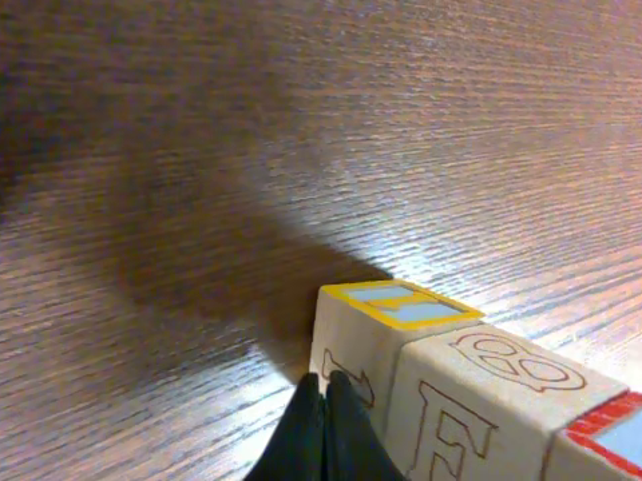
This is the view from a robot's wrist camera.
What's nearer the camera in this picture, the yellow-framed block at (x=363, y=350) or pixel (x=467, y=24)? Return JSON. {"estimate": "yellow-framed block at (x=363, y=350)"}
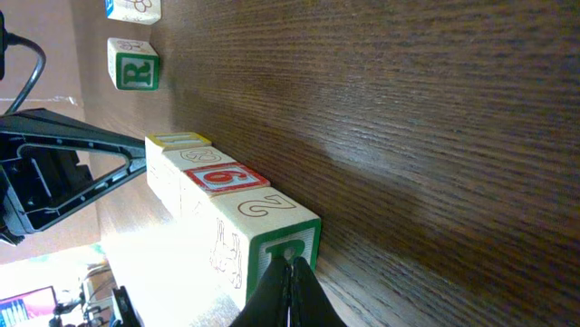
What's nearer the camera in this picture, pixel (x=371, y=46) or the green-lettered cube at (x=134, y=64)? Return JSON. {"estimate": "pixel (x=371, y=46)"}
